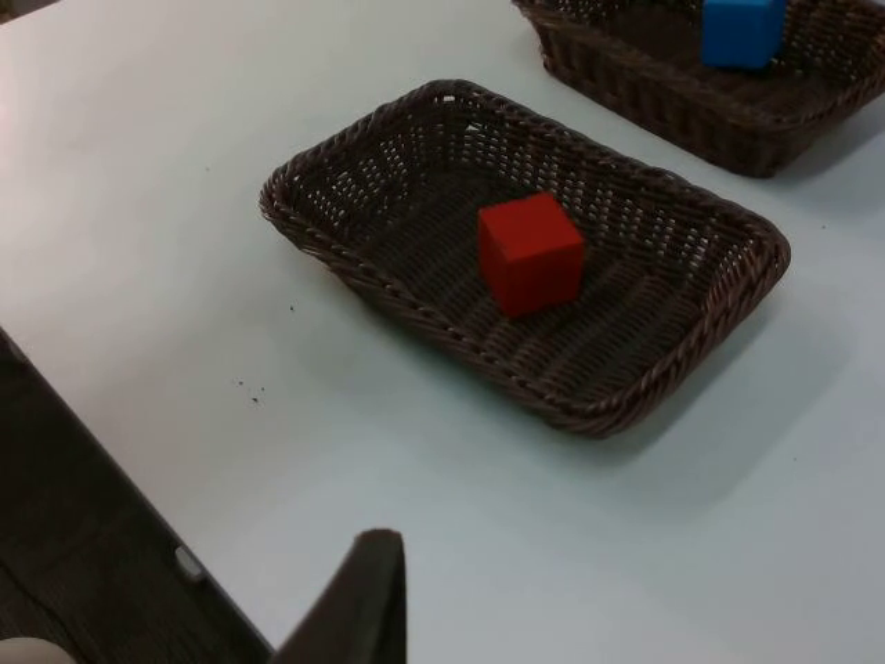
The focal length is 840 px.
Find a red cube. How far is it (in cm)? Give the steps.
Pixel: (528, 252)
Edges: (518, 200), (545, 307)
Apparent size = √((545 - 518)² + (307 - 200)²) = 110 px
Real size ≈ 6.8 cm
Distance from the camera = focal length · real size / apparent size = 840 · 6.8 / 110 = 51.9 cm
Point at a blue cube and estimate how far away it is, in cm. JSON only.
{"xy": [743, 31], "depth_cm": 65.7}
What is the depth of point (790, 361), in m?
0.507
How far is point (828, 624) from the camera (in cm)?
39.9
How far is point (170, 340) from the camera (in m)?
0.545
